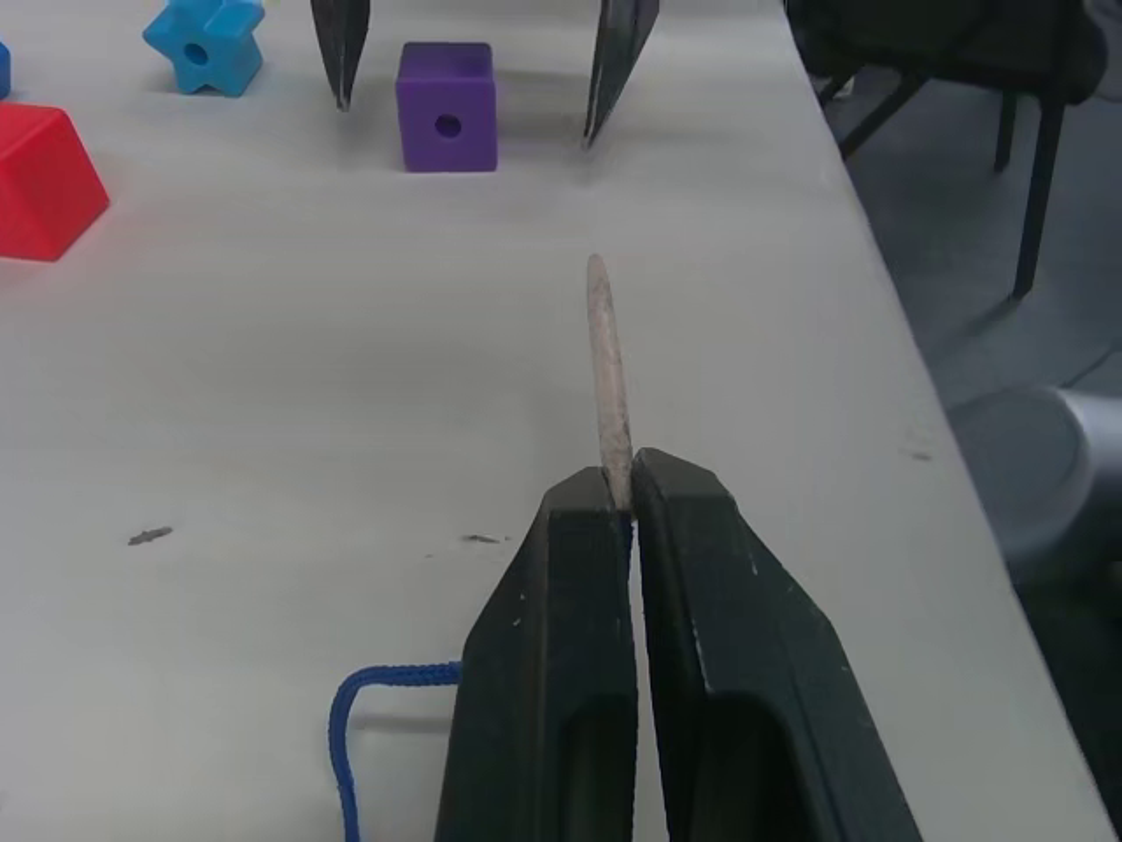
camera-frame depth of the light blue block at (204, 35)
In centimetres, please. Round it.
about 23cm
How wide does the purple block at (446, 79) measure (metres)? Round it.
about 0.03m
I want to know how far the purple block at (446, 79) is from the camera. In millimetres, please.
about 198mm
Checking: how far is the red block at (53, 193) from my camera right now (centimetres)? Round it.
about 18cm
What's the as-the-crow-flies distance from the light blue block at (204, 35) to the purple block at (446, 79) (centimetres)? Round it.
about 10cm
